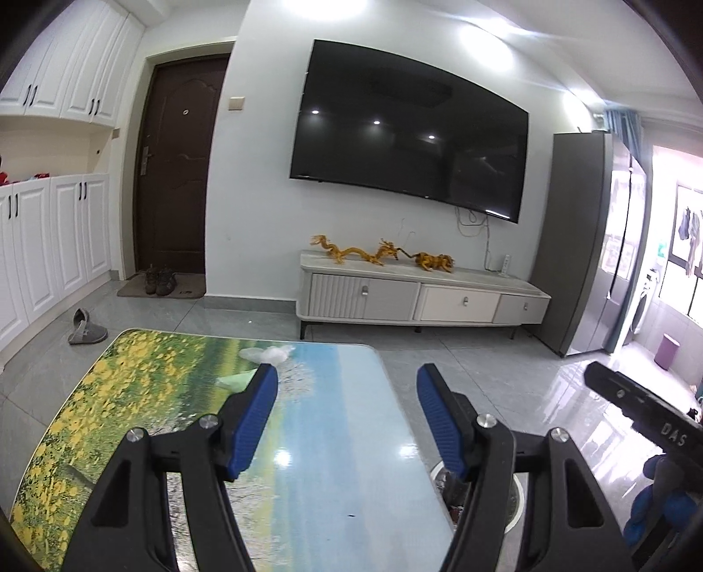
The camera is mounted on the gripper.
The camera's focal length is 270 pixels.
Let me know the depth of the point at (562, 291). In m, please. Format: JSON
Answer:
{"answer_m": 1.54}
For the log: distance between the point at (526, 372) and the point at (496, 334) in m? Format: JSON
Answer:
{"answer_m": 0.46}
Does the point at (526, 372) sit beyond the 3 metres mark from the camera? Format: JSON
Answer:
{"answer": false}
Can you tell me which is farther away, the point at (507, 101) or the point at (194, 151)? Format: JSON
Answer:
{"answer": "point at (194, 151)"}
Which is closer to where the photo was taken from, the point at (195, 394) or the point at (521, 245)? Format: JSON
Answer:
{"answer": "point at (195, 394)"}
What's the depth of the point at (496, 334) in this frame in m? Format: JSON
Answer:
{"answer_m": 1.76}
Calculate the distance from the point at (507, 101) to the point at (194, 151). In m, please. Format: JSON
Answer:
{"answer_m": 2.39}
